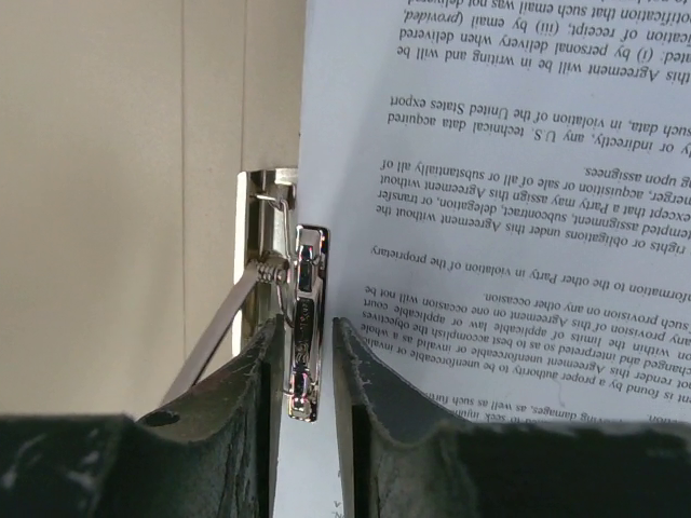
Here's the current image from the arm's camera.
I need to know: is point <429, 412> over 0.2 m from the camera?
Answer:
no
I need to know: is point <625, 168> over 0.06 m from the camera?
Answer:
yes
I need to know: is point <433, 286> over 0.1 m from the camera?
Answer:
yes
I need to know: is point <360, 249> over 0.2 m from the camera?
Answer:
no
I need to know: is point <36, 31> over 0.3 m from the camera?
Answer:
no
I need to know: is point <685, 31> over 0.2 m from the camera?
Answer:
no
